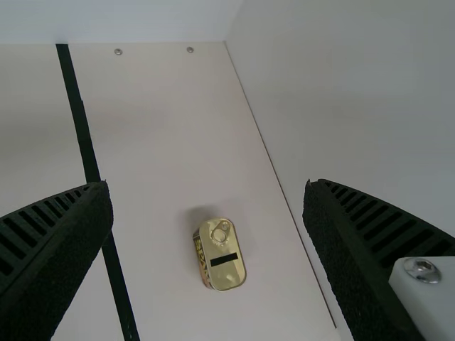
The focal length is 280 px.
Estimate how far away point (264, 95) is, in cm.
52.6
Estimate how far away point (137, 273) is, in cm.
39.6
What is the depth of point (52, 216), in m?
0.087
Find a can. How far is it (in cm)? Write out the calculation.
Position in the image: (222, 266)
Edges: (209, 220), (227, 289)
Size in the image = √((227 - 209)² + (289 - 220)²) = 71 px
Actual size ≈ 9.9 cm
Distance from the camera = focal length · actual size / size in the image = 280 · 9.9 / 71 = 39.0 cm
